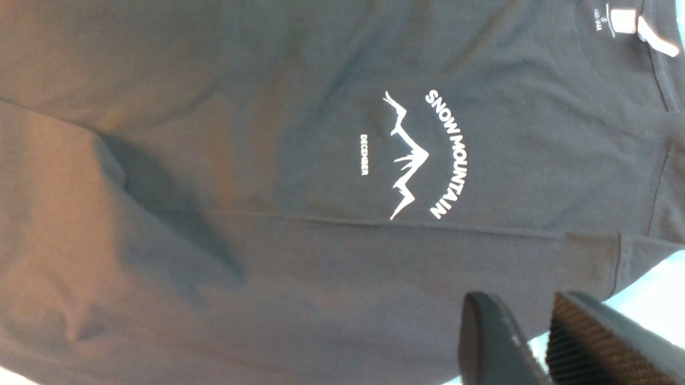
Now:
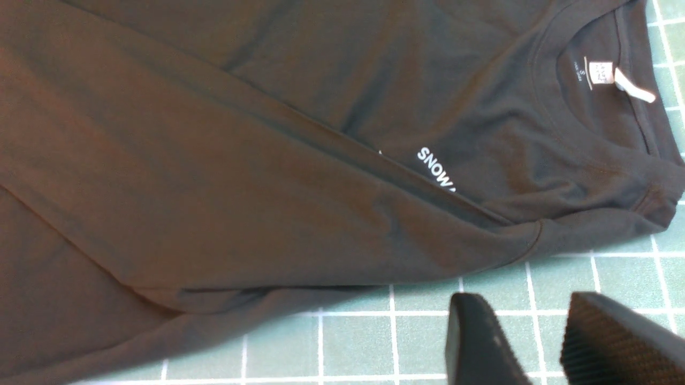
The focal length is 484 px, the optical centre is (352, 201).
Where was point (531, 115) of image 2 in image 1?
[547, 63]
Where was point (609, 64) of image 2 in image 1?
[632, 12]
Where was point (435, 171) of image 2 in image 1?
[443, 116]
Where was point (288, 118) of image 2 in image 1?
[290, 51]
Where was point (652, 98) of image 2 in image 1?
[675, 52]
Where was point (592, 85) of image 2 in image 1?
[614, 34]
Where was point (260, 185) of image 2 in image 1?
[257, 121]
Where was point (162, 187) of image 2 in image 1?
[153, 118]
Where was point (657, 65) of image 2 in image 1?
[681, 18]
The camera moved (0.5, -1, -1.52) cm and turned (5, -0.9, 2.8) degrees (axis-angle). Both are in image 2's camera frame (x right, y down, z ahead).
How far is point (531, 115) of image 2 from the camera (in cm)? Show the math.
Match in image 1: (547, 63)
Lens distortion: small
Corrected for the turn = (547, 63) rotated by (-5, 0.9, -2.8) degrees = (546, 98)
Disparity in y = 98 − 115 = -17 px
Pixels from centre = 98 − 201 = -103 px
Depth = (focal length × move down − pixels from centre × move ahead) ÷ disparity = (484 × (-1) − (-103) × (-1.52)) ÷ (-17) = (-484 − 156.56) ÷ (-17) = -640.56 ÷ (-17) = 37.7 cm
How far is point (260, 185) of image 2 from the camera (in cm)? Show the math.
Match in image 1: (257, 121)
Lens distortion: small
Corrected for the turn = (257, 121) rotated by (-5, 0.9, -2.8) degrees = (263, 169)
Disparity in y = 169 − 185 = -16 px
Pixels from centre = 169 − 201 = -32 px
Depth = (focal length × move down − pixels from centre × move ahead) ÷ disparity = (484 × (-1) − (-32) × (-1.52)) ÷ (-16) = (-484 − 48.64) ÷ (-16) = -532.64 ÷ (-16) = 33.3 cm
